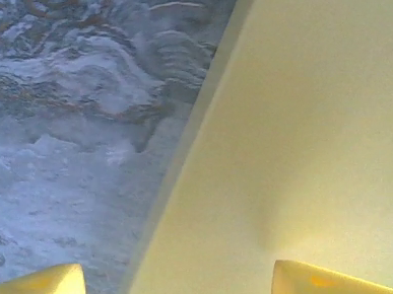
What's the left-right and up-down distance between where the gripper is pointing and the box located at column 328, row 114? right 4.3 centimetres and up 2.8 centimetres
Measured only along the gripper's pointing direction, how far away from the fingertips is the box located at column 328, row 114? 3.7 centimetres
